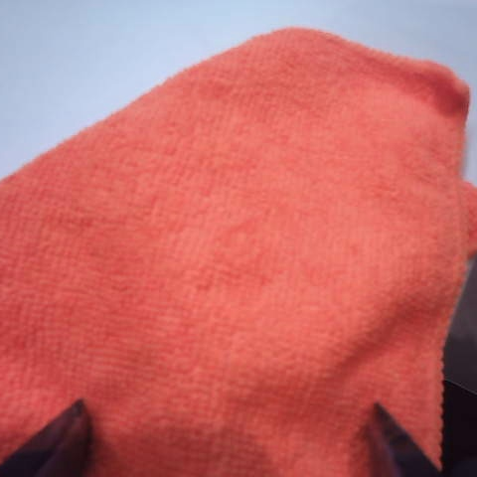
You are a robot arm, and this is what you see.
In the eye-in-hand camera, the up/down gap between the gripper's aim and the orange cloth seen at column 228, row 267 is 2.3 cm up.
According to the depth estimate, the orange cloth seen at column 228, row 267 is 10.4 cm from the camera.
